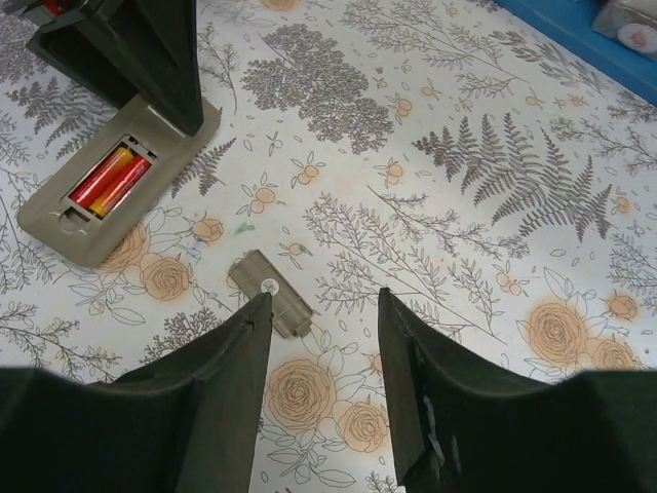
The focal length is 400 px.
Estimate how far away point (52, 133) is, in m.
0.268
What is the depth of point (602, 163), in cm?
31.4
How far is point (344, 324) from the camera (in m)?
0.249
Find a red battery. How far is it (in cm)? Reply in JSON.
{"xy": [124, 182], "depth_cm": 24.0}
